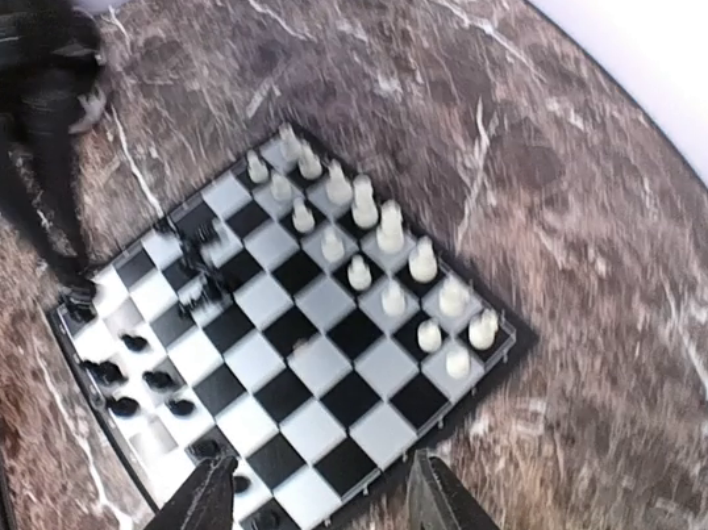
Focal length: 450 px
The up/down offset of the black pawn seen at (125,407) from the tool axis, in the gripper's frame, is 5.4 inches down.
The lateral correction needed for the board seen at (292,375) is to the left.
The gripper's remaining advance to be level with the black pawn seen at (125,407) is 5.8 inches.
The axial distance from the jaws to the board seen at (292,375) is 6.6 inches.
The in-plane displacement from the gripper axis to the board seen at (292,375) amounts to 0.7 inches left and 4.6 inches down.
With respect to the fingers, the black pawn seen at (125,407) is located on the left.
